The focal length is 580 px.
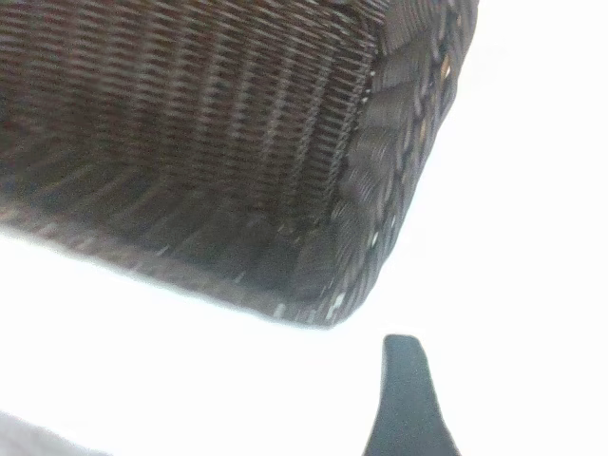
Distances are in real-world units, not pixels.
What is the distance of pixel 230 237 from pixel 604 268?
231mm

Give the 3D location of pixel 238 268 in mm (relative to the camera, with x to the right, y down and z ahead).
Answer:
(-31, 19, 300)

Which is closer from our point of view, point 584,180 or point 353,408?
point 584,180

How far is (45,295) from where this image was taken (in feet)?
1.390

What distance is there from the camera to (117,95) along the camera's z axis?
37.2 cm

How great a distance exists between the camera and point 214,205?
0.369 meters

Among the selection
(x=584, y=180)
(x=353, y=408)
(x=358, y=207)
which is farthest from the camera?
(x=353, y=408)

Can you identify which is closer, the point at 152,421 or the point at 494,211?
the point at 494,211

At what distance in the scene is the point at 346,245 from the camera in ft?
0.970

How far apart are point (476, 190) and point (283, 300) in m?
0.154

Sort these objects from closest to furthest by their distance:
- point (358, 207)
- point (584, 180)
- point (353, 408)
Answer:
point (358, 207) < point (584, 180) < point (353, 408)

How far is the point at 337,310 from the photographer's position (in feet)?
0.893

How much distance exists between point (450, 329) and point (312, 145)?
5.99 inches

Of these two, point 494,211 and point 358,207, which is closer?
point 358,207

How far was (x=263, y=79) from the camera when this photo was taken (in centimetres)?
35.8

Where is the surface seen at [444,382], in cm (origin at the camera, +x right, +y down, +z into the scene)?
(9.8, 10.2, 39.4)

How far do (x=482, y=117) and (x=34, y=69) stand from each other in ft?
0.929

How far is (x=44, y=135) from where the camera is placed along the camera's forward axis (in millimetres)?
383

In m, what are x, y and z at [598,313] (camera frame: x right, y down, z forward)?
(0.189, 0.051, 0.368)

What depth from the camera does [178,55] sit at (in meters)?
0.362

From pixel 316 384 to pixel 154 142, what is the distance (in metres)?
0.200

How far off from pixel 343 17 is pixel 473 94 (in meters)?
0.089

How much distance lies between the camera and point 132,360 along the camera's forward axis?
42.6cm
